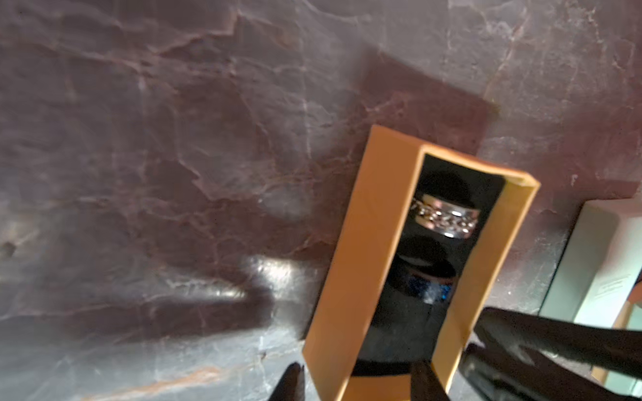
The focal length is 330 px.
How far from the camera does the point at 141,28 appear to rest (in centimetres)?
7.0

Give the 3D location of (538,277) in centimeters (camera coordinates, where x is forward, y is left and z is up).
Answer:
(15.9, -11.3, -3.8)

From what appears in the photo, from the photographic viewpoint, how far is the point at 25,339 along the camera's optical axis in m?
0.085

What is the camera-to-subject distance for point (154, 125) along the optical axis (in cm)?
7.7

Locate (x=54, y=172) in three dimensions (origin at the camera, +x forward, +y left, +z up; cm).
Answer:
(7.5, 5.5, 0.6)

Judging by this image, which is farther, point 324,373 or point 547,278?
point 547,278

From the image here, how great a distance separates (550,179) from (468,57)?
7.4cm

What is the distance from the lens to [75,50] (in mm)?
68

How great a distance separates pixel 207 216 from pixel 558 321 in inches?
4.46

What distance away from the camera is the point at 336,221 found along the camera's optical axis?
103 mm

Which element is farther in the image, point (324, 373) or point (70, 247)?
point (324, 373)

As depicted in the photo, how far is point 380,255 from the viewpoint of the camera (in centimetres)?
8.6

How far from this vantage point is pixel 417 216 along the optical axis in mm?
93

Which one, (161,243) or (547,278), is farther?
(547,278)

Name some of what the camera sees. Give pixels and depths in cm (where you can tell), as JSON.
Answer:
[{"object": "open tan box", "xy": [364, 256], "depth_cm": 9.2}, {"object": "dark blue ring", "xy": [424, 283]}, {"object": "silvery ring", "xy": [444, 216]}]

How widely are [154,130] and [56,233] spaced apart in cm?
3.0

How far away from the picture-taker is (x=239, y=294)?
10.1cm

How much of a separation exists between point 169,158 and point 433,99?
75 mm
